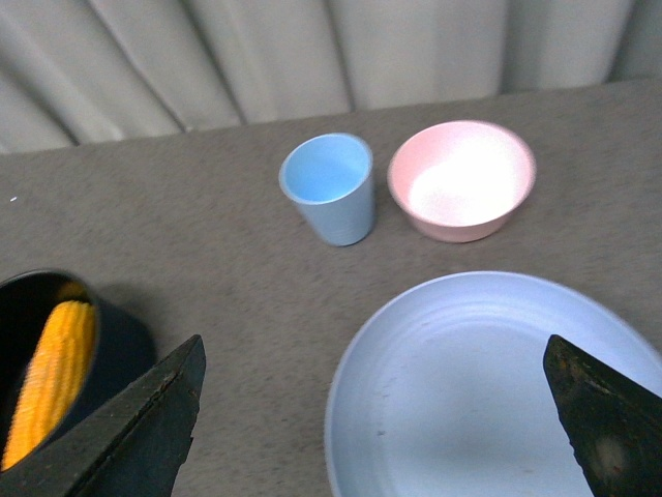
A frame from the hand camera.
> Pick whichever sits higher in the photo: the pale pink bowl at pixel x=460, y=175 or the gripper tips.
the pale pink bowl at pixel x=460, y=175
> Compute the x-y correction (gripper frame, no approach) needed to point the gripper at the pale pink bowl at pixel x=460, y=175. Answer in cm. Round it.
right: 12 centimetres, then down: 6 centimetres
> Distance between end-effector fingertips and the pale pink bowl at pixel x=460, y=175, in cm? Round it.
~34 centimetres
